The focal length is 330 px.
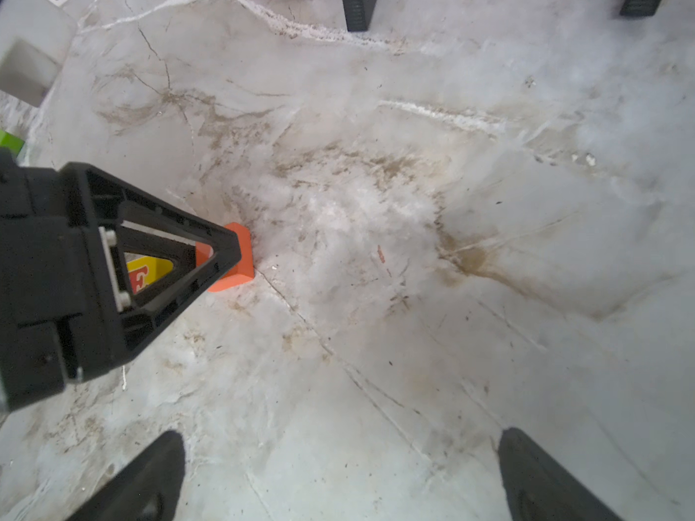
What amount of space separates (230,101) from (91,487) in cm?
24.4

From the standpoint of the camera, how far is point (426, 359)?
0.489 ft

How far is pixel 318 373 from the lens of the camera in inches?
6.49

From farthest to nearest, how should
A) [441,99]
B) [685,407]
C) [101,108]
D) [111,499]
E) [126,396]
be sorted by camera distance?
1. [101,108]
2. [126,396]
3. [441,99]
4. [685,407]
5. [111,499]

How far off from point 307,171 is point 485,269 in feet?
0.363

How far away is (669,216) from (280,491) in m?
0.198

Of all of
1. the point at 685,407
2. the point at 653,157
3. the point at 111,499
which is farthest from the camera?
the point at 653,157

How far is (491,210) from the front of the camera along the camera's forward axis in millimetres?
155

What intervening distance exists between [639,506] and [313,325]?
13.8 centimetres

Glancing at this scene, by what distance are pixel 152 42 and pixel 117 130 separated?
8.0 centimetres

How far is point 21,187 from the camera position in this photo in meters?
0.084

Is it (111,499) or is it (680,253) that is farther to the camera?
(680,253)

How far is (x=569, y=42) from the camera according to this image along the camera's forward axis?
0.161 metres

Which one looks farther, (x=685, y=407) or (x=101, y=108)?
(x=101, y=108)

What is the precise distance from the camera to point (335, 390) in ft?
0.525

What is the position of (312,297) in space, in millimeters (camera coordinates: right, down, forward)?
(-19, 18, 176)

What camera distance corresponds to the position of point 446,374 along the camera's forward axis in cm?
14.5

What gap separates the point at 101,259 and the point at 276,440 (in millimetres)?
113

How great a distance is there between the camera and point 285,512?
15.4 cm

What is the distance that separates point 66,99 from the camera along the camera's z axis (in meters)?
0.314

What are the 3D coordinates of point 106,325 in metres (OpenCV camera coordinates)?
(-0.071, 0.018, 0.096)

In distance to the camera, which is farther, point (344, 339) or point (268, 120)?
point (268, 120)

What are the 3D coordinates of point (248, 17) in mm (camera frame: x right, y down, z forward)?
(-75, -171, 249)
